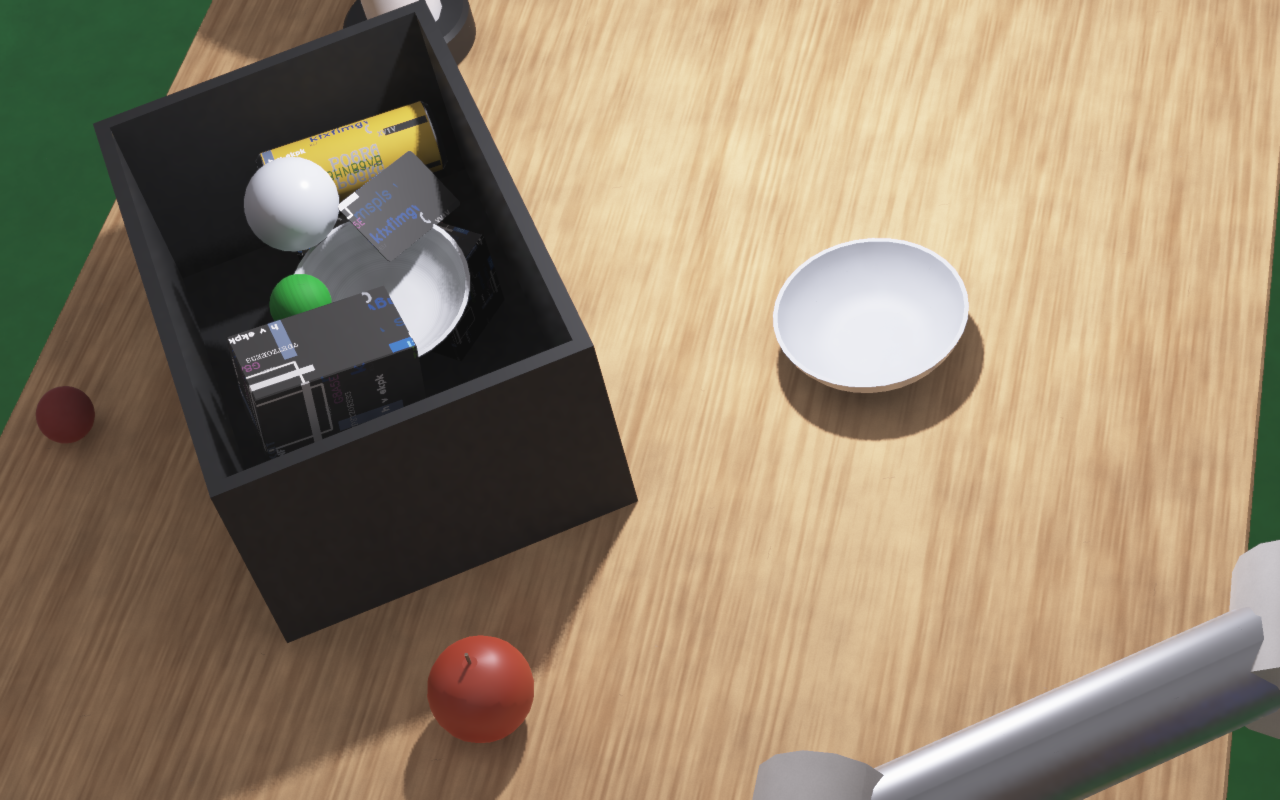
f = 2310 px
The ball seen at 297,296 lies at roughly 5.2 ft from the camera.
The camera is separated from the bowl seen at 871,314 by 5.5 ft.
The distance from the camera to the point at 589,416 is 5.0 ft.
